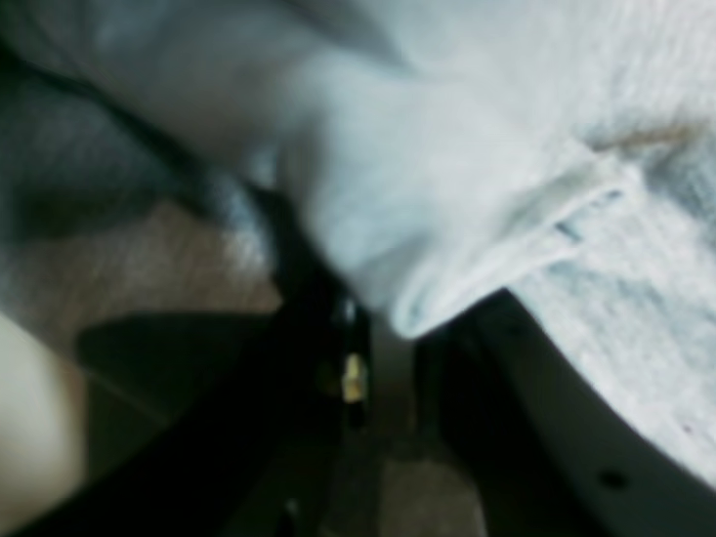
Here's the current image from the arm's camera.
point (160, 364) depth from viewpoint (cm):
11.1
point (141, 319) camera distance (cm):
11.1
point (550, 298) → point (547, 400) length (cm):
4.4
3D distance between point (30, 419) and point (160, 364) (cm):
3.6
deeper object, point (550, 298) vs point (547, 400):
point (550, 298)
